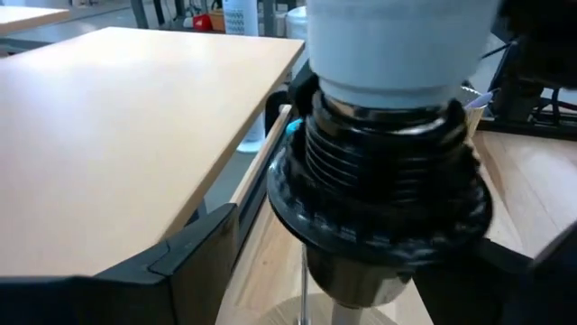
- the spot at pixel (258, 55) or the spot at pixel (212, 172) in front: the spot at pixel (212, 172)
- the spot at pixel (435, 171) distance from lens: 0.066 m
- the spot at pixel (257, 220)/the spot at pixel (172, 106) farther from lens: the spot at pixel (172, 106)
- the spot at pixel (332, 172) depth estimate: 0.072 m
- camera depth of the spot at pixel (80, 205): 0.336 m
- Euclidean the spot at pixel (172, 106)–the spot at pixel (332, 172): 0.534 m
